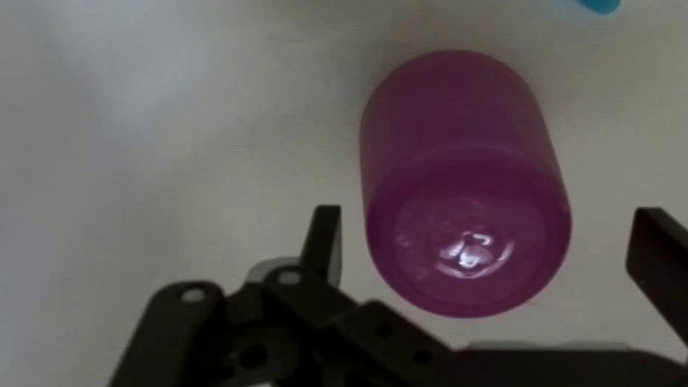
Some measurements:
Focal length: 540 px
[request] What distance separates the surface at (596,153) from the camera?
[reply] Approximately 22.5 centimeters.
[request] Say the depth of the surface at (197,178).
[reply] Approximately 25.0 centimeters.
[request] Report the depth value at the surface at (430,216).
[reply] About 15.6 centimeters from the camera.
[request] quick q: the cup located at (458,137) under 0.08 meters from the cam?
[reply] Nope.
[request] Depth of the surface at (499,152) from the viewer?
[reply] It's about 14.9 centimeters away.
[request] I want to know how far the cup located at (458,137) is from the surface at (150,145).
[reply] Best guess: 14.7 centimeters.
